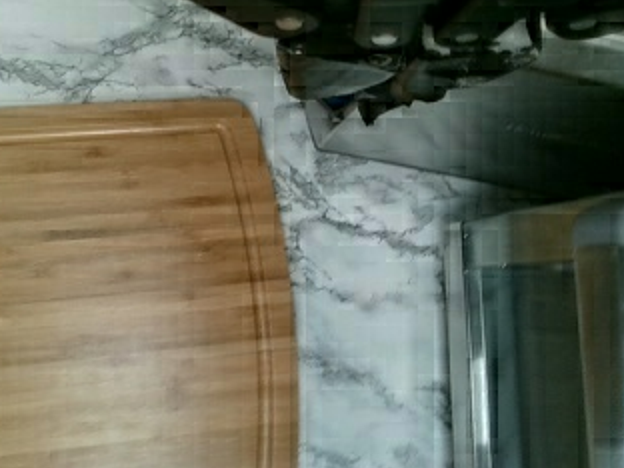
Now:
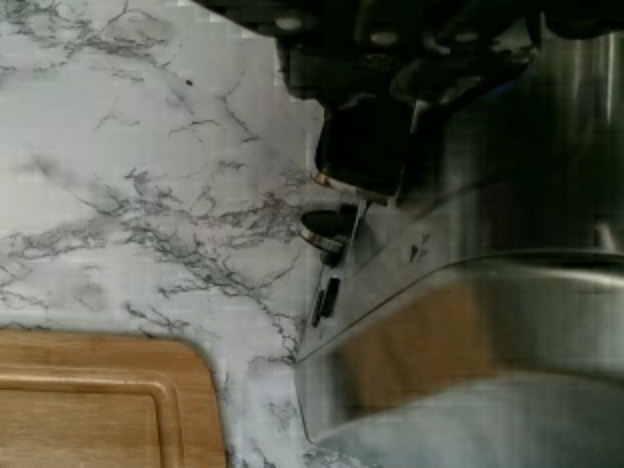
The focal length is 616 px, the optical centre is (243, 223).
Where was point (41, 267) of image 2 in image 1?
[126, 60]
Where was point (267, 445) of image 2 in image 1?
[291, 158]
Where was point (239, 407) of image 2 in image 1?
[271, 137]
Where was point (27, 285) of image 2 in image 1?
[120, 74]
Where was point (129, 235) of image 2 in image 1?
[180, 31]
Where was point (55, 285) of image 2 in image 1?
[138, 72]
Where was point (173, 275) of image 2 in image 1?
[215, 56]
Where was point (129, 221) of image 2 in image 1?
[178, 20]
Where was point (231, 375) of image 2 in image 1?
[263, 118]
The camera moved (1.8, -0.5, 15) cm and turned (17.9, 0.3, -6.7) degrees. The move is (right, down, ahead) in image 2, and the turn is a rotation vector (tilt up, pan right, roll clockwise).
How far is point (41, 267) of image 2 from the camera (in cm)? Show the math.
Match in image 1: (126, 60)
Lens distortion: small
With the camera's turn undone = (126, 60) rotated by (-17.9, -0.3, 6.7) degrees = (135, 243)
Parallax in x = 135 - 41 = 94 px
Pixels from centre = 135 - 243 = -108 px
Depth = (focal length * move right - pixels from centre * move ahead) / parallax = (616 * 1.8 - (-108) * 15) / 94 = (1108.8 - (-1620)) / 94 = 2728.8 / 94 = 29.0 cm
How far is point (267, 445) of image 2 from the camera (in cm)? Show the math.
Match in image 1: (291, 158)
Lens distortion: small
With the camera's turn undone = (291, 158) rotated by (-17.9, -0.3, 6.7) degrees = (284, 358)
Parallax in y = 358 - 445 = -87 px
Pixels from centre = 358 - 223 = 135 px
Depth = (focal length * move down - pixels from centre * move ahead) / parallax = (616 * (-0.5) - 135 * 15) / (-87) = (-308 - 2025) / (-87) = -2333 / (-87) = 26.8 cm
